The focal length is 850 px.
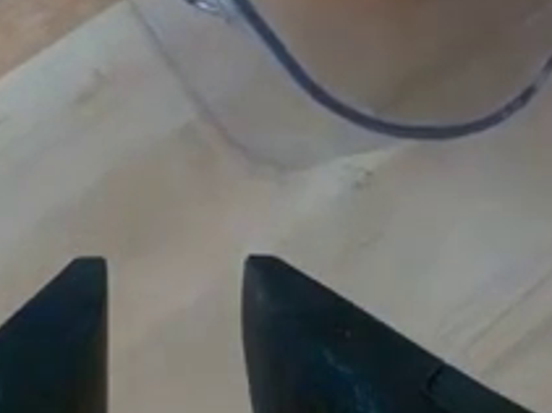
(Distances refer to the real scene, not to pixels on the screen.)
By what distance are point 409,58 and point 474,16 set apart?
1.03 inches

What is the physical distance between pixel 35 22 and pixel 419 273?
5.53 inches

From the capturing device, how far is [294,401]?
0.294 ft

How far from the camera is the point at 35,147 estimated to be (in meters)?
0.250

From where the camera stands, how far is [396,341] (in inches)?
3.38

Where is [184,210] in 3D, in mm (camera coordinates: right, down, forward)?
(-28, 1, 257)

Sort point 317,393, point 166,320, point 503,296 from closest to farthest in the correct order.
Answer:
point 317,393
point 166,320
point 503,296

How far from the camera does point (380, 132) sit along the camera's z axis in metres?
0.273

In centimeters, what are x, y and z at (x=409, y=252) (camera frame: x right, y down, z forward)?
(3.9, 1.3, 27.1)

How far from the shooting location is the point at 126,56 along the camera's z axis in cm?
25.9

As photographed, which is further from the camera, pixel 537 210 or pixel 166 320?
pixel 537 210

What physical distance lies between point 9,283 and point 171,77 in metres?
0.080

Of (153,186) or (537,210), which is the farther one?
(537,210)

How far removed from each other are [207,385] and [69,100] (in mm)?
95

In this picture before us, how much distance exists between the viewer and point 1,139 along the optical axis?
0.248 meters

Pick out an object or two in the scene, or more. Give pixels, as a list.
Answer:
- clear basket (364, 92)

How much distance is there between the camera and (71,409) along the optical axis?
6.9 centimetres

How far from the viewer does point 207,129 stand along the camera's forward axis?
0.262 m
